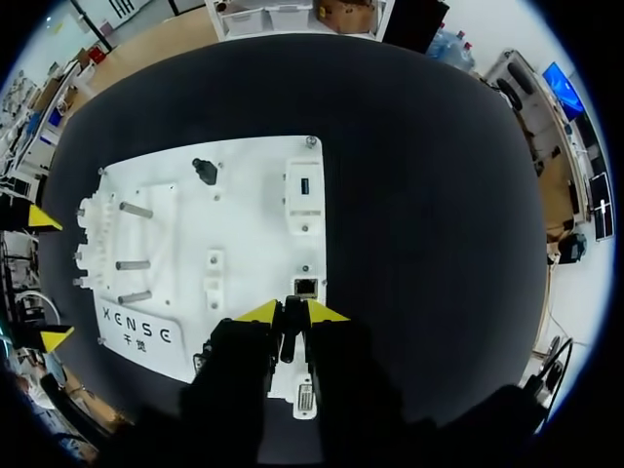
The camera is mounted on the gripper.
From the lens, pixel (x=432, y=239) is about 17.4 centimetres away.
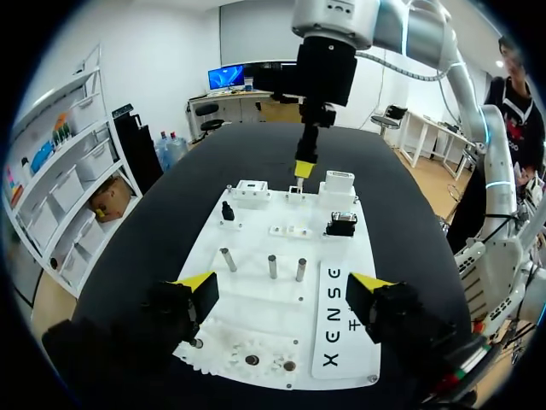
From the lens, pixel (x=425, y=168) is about 199.3 centimetres away.
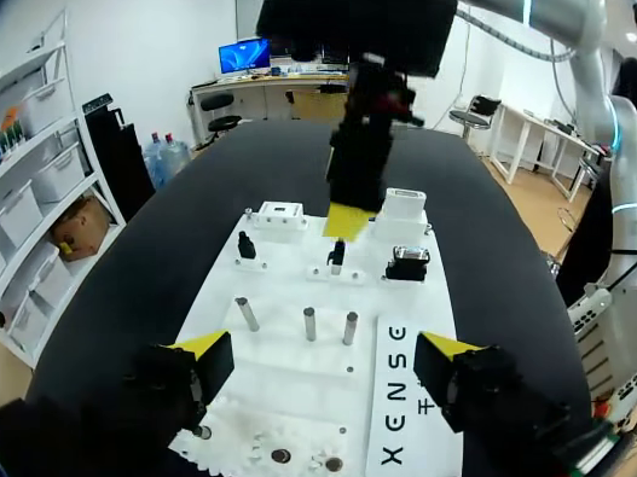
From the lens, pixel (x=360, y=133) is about 13.3 centimetres away.
